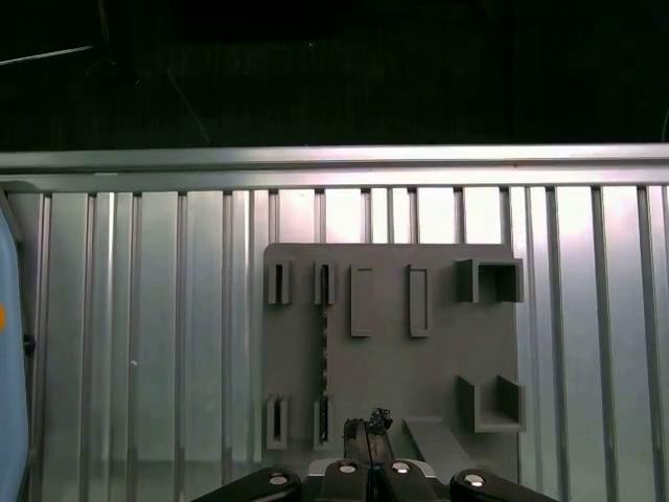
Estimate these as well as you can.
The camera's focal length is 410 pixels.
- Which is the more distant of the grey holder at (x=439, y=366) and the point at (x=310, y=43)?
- the point at (x=310, y=43)
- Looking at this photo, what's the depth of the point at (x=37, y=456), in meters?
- 0.343m
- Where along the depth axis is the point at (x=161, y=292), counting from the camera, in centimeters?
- 35.0cm
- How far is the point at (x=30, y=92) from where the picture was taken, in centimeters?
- 117.2cm
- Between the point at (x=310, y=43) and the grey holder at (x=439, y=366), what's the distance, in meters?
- 1.111m
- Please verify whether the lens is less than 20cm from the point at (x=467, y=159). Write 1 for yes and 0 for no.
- 0
